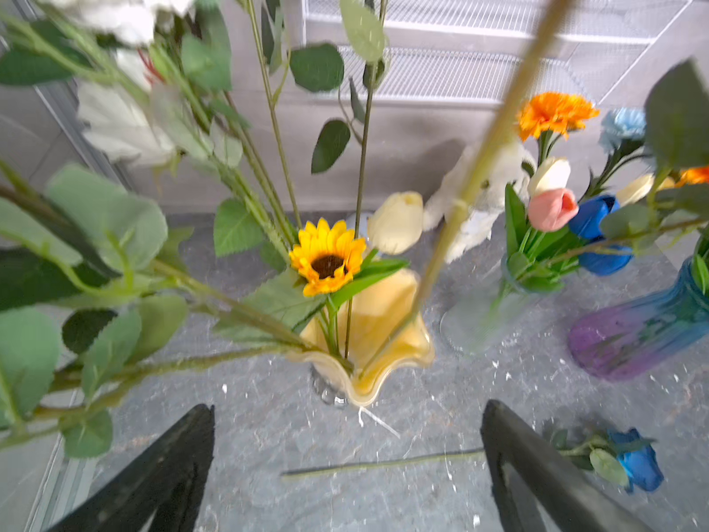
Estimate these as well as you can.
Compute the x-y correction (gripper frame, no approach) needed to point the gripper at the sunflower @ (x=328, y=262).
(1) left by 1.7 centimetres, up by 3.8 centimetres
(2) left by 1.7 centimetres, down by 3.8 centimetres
(2) left by 1.7 centimetres, down by 3.8 centimetres
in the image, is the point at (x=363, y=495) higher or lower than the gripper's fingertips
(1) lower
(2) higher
(1) lower
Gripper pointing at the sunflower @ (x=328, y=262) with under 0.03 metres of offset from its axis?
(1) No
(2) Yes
(1) No
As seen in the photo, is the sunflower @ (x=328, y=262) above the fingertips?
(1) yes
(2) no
(1) yes
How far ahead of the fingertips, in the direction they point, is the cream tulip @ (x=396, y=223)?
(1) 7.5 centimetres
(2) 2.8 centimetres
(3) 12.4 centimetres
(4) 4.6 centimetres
(3) 12.4 centimetres
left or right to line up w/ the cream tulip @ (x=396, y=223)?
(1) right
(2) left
(1) right
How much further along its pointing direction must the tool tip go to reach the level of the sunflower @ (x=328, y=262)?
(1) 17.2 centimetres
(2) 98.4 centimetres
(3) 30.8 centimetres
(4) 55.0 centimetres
(1) 17.2 centimetres
